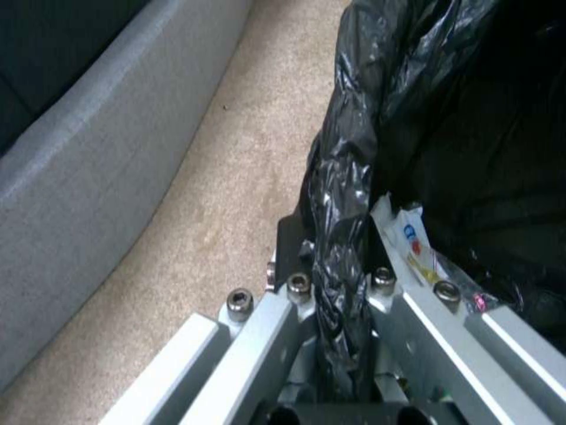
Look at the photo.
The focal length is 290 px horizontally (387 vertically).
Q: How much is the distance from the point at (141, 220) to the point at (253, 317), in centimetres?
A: about 42.9 centimetres
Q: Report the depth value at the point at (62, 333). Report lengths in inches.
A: about 15.7 inches
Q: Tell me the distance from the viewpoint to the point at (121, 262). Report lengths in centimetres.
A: about 44.4 centimetres
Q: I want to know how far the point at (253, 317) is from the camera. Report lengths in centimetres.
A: about 8.3 centimetres
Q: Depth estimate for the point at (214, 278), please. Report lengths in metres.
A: about 0.416 metres
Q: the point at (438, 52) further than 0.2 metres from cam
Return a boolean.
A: false
